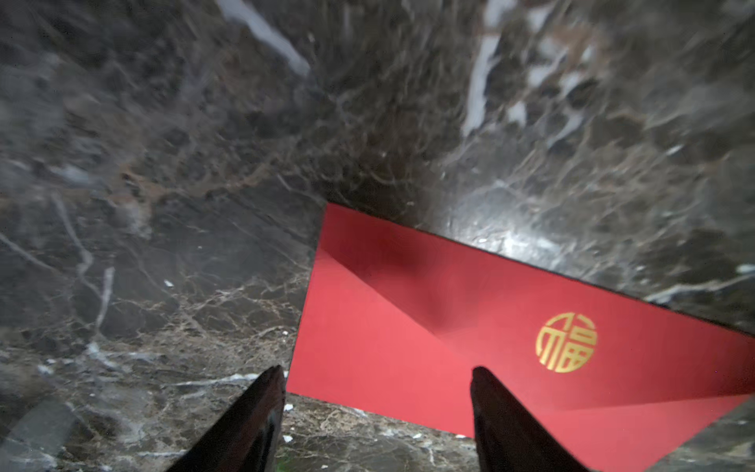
so is the red envelope left of the tool tip or what

No

What's the depth to the red envelope?

Its depth is about 11.9 cm.

